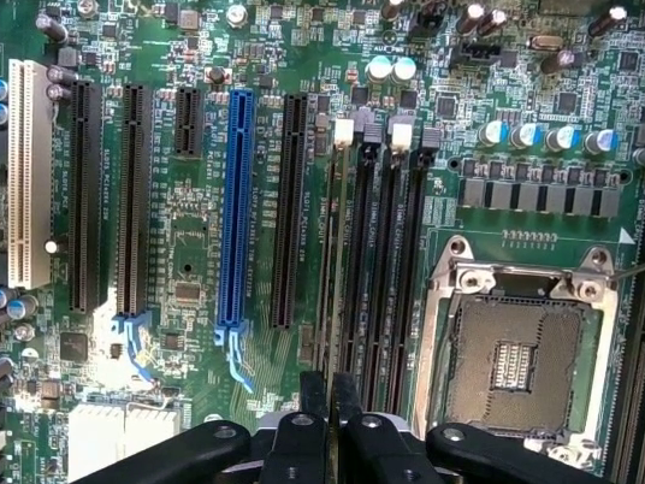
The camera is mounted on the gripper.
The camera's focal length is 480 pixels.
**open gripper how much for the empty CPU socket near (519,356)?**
about 0.050 m

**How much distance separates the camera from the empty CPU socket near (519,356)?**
about 0.193 m

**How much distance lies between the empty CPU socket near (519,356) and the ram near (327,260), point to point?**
about 0.088 m

